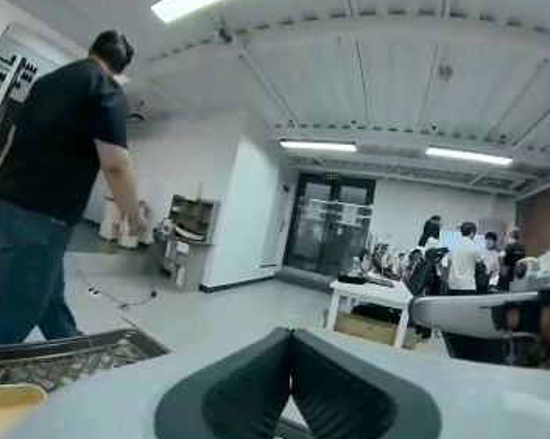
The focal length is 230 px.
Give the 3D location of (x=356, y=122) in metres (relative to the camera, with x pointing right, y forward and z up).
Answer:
(1.235, 3.317, 1.500)

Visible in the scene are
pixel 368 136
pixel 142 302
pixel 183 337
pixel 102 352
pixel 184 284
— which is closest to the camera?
pixel 102 352

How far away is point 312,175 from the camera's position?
18.037 ft

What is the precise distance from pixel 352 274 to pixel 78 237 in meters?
3.878

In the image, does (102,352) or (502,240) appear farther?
(502,240)

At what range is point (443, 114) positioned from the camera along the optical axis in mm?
2451

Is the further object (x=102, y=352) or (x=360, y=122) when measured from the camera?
(x=360, y=122)

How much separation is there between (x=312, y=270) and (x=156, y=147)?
412.8cm

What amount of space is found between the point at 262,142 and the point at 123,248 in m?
2.875

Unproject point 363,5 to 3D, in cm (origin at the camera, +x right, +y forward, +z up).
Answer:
(68.7, 138.9, 171.0)

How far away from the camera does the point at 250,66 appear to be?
2414mm

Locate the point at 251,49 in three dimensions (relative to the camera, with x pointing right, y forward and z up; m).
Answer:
(-0.241, 1.950, 1.634)

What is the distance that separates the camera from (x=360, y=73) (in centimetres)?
224.2

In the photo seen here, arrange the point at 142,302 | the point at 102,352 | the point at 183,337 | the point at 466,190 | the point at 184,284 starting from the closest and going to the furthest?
1. the point at 102,352
2. the point at 183,337
3. the point at 142,302
4. the point at 184,284
5. the point at 466,190

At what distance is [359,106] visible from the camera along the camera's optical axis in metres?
2.875

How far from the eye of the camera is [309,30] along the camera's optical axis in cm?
167.7

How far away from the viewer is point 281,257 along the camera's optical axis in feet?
17.773

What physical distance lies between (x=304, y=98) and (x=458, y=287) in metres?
3.407

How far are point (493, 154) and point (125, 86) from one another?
5.350m

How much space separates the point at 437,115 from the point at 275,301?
3.506m

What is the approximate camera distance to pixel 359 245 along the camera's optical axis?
4.841 m

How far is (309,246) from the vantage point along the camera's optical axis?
17.320 ft

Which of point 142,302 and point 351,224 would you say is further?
point 351,224
